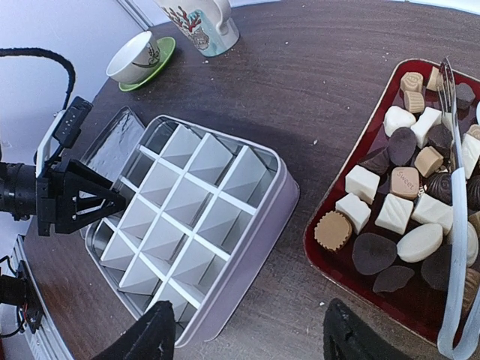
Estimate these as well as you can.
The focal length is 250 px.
Q1. If the camera pans right, does the red tray at column 415, row 305 leave the frame later or earlier than whatever is at the centre right now?
a: later b: earlier
A1. a: later

Q2. Which of the gripper's sides, right or left, faces away from the coral-print mug at column 204, row 20 from the wrist camera's view?
a: right b: left
A2. a: right

Q3. Where, left or right, would the red tray at column 415, row 305 be in a top-bottom flipped copy of the picture?
a: left b: right
A3. b: right

